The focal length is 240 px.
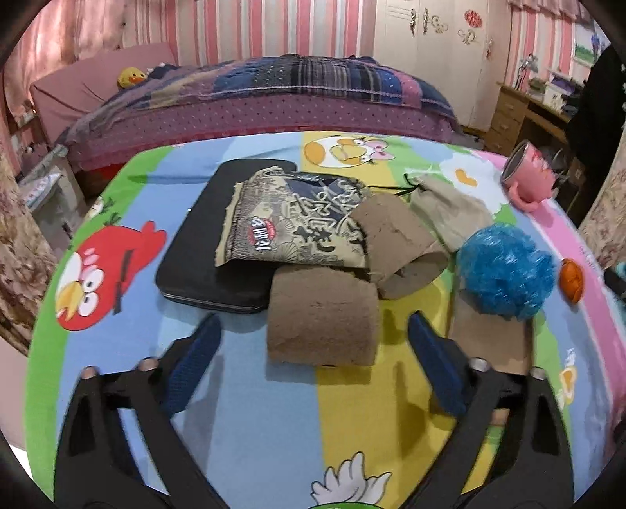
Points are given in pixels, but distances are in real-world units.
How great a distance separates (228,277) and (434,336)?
112mm

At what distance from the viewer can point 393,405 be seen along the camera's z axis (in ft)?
0.33

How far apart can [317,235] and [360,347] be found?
0.07 m

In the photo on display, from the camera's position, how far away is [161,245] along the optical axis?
0.17m

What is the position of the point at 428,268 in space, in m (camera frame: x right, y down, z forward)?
(0.076, 0.012, 0.146)

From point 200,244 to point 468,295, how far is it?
0.604ft

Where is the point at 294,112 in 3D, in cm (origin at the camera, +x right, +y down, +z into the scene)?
(-7.1, -52.6, 82.2)

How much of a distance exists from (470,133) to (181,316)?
2.96m

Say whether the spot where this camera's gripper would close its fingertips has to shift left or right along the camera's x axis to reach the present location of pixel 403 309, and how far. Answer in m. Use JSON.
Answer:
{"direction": "right", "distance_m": 0.056}

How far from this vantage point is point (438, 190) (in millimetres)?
188

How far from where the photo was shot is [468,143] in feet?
5.96

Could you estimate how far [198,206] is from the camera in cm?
17.5

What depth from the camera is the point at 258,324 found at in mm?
131

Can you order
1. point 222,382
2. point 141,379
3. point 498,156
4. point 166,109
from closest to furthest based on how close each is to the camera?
point 141,379
point 222,382
point 498,156
point 166,109

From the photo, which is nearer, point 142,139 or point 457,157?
point 457,157

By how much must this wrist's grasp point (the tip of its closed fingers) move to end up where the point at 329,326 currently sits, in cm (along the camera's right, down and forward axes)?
(0.8, 0.2, -2.0)

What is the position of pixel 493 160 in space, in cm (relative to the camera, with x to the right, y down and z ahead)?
(31.3, -15.5, 31.3)

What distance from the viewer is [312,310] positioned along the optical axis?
4.49 inches

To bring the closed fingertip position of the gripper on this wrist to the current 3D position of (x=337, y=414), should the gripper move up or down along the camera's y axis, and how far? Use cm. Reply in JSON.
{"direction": "down", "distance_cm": 4.6}

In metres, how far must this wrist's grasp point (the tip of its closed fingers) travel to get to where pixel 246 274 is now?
0.04

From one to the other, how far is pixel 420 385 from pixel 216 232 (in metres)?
0.16

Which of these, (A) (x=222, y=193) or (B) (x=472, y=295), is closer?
(B) (x=472, y=295)

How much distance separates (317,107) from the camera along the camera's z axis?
81.0 cm

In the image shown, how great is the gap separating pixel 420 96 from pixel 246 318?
40.05 inches

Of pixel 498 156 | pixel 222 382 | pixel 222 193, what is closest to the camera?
pixel 222 382

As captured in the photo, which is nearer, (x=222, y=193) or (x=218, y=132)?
(x=222, y=193)

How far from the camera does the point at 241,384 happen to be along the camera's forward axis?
0.11 m
